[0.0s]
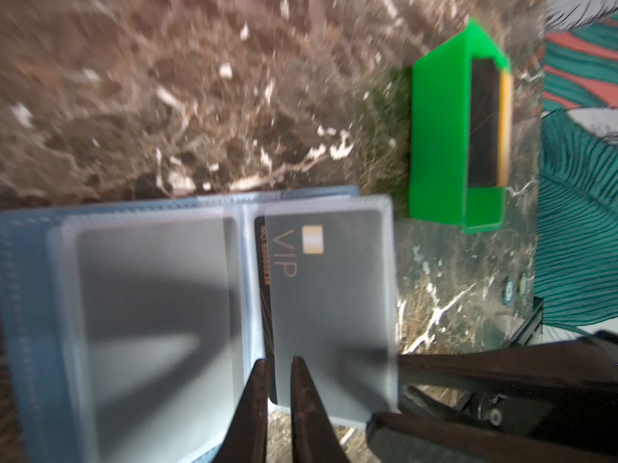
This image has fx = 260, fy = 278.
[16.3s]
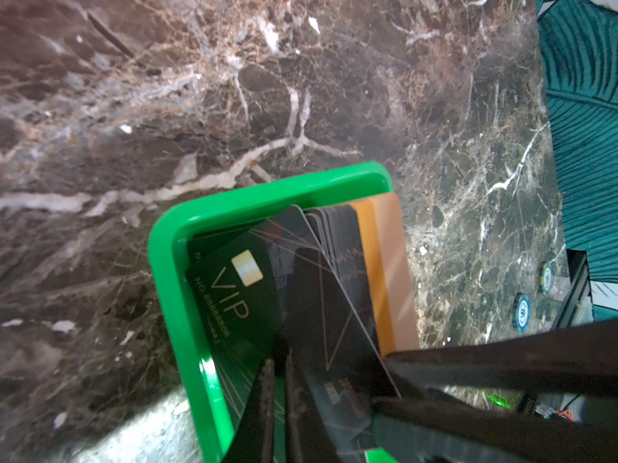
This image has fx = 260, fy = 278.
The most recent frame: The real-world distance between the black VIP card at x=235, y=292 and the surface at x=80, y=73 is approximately 8.9 cm.
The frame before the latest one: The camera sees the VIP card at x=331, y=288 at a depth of 11.1 cm.
